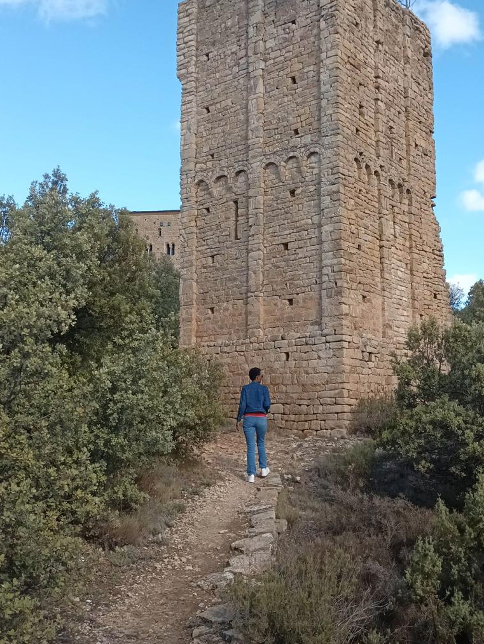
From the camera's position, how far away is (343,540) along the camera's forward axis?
7372mm

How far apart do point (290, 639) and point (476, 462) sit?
3.45 m

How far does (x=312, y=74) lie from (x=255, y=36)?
6.46 feet

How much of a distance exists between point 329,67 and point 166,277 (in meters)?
16.2

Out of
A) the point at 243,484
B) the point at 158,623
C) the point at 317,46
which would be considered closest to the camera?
the point at 158,623

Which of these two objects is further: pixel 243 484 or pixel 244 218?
pixel 244 218

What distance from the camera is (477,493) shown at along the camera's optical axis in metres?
6.87

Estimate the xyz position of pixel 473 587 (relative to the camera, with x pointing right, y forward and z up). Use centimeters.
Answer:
(203, 613, -232)

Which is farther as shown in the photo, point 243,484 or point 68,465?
point 243,484

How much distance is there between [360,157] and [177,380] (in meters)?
6.54

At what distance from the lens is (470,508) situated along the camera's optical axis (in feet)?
22.7

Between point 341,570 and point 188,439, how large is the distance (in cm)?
439

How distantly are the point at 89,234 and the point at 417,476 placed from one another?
669cm

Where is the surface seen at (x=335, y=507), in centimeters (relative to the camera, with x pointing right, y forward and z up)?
(113, 845, -221)

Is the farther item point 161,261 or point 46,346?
point 161,261

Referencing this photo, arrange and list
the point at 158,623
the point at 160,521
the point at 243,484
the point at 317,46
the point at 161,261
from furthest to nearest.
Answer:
1. the point at 161,261
2. the point at 317,46
3. the point at 243,484
4. the point at 160,521
5. the point at 158,623

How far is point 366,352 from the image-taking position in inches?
539

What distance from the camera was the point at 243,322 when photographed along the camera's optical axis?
14759 mm

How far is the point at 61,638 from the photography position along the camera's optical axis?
571 cm

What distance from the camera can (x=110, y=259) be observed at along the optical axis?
14.0m

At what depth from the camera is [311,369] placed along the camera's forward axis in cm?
1338

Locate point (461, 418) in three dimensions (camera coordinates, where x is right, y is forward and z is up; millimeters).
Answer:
(2634, 8250, -1151)

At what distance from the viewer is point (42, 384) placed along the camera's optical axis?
22.1 ft
